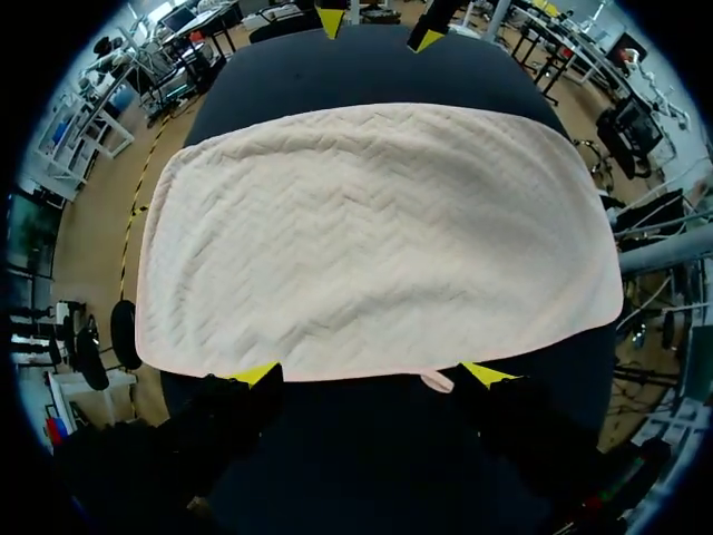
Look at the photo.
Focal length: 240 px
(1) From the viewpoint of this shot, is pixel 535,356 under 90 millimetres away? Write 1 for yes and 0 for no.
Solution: 0
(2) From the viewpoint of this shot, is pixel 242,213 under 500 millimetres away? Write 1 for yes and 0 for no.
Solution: 1
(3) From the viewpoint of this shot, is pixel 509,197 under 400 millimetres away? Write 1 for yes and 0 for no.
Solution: 1
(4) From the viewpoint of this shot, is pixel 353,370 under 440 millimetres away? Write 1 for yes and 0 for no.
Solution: 1
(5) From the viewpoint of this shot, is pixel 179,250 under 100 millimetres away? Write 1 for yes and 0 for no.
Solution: 0
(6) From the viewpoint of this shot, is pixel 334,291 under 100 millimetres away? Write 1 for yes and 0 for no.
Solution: 0
